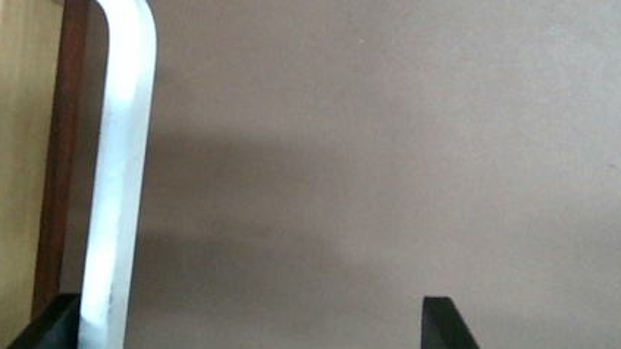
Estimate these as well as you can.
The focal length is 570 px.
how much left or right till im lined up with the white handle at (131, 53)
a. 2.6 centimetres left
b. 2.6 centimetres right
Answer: a
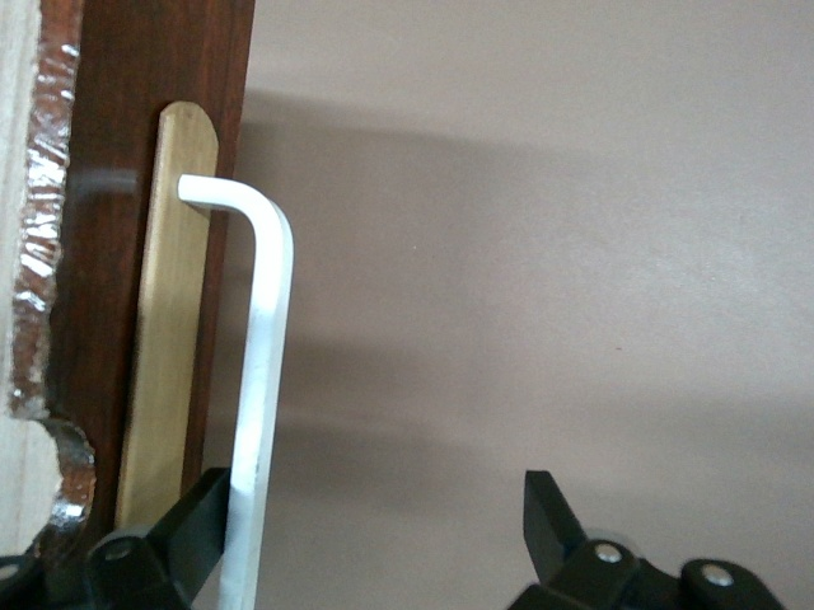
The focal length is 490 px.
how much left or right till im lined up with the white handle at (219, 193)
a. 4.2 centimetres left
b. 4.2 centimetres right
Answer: a
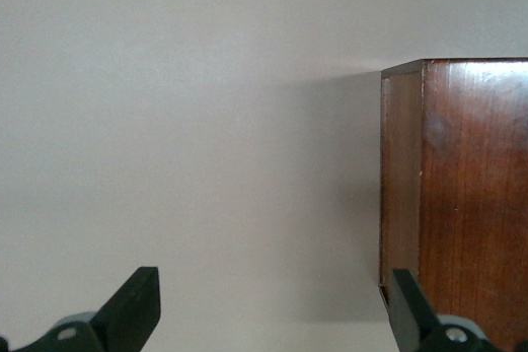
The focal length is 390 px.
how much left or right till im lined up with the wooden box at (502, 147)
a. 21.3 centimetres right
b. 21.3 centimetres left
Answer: a
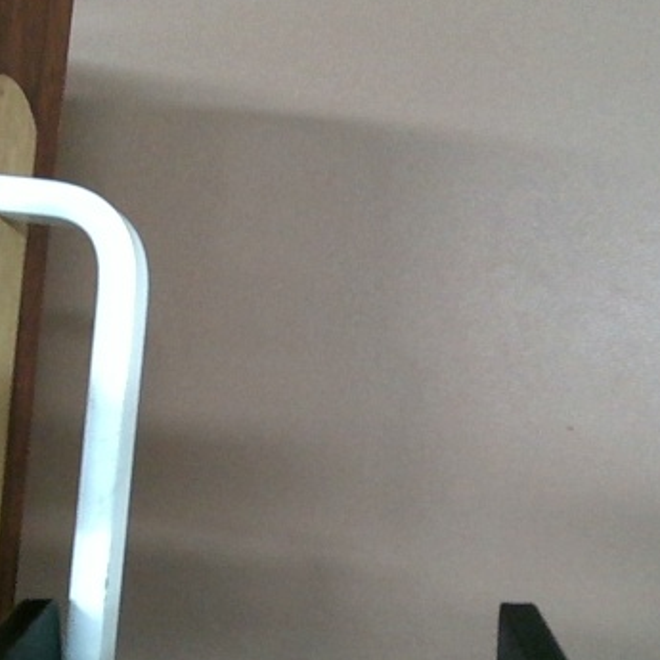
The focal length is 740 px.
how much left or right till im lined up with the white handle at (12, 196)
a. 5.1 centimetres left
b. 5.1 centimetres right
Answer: a
